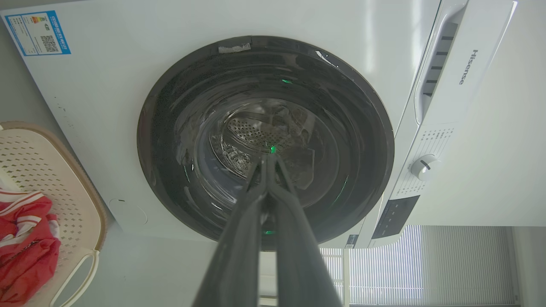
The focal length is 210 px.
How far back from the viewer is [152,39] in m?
0.344

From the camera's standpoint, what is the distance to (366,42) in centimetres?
31.8

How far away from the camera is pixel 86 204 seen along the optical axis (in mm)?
421

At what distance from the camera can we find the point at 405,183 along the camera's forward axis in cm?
50.9

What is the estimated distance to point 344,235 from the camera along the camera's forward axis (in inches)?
23.14

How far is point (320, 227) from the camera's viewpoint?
49.3 centimetres

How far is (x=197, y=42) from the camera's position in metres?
0.338

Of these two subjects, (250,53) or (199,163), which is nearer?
(250,53)

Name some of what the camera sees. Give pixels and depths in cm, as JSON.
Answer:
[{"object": "laundry basket", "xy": [47, 170], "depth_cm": 37.1}]

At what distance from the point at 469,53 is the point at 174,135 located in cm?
55.6

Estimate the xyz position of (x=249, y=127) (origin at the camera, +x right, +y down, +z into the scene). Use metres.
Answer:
(-0.052, -0.045, 0.472)

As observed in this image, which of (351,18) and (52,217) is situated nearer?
(351,18)

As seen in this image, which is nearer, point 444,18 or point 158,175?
point 444,18

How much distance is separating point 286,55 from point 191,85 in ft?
0.537

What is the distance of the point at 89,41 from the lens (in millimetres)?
354

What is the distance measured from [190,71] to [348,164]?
34.0 centimetres

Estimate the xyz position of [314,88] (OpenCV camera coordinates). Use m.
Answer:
(0.068, -0.096, 0.342)

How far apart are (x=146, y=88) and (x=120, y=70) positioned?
2.20 inches
